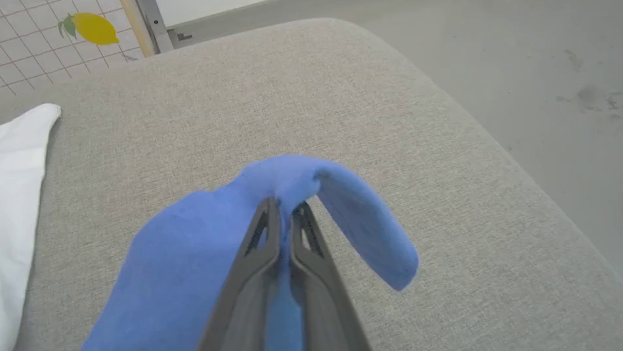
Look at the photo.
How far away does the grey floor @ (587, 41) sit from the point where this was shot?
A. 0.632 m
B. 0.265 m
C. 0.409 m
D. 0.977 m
D
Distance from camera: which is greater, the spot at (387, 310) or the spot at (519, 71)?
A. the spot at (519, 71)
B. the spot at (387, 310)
A
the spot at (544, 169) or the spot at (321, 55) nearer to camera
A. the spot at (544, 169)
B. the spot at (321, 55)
B
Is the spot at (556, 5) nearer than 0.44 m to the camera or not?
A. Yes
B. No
B
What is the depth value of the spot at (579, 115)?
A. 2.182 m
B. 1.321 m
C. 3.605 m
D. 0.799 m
D
